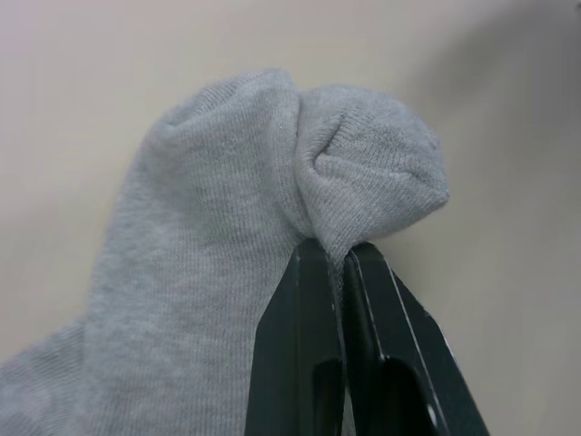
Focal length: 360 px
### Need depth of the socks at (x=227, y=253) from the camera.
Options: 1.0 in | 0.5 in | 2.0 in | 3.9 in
3.9 in

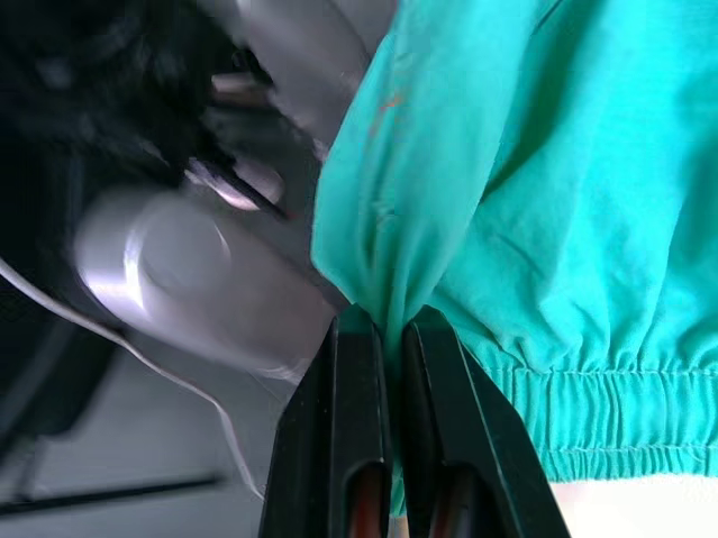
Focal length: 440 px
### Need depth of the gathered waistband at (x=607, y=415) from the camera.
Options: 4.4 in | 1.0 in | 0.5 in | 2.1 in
4.4 in

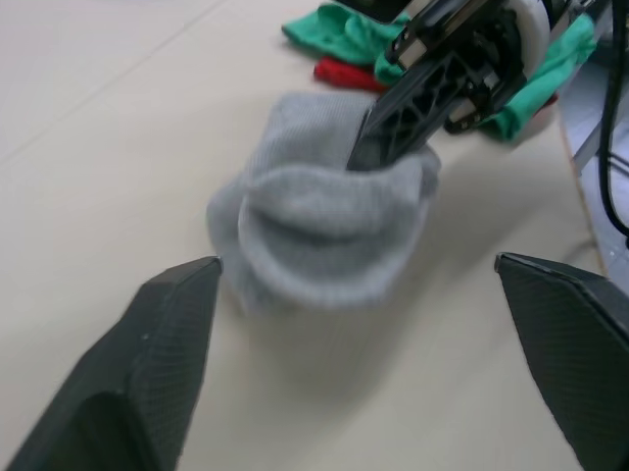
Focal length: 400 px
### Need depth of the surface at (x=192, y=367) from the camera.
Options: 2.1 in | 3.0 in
3.0 in

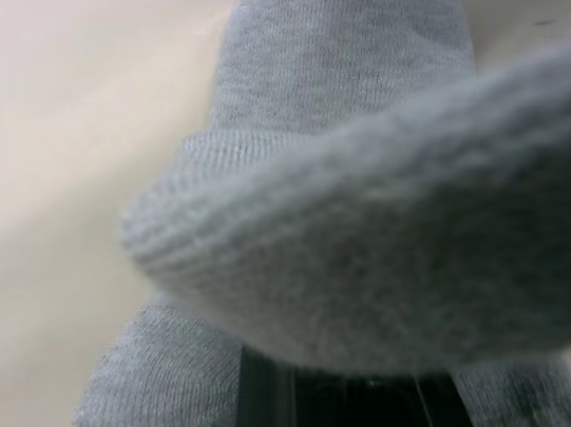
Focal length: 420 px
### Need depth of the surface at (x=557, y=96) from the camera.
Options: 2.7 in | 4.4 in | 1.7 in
2.7 in

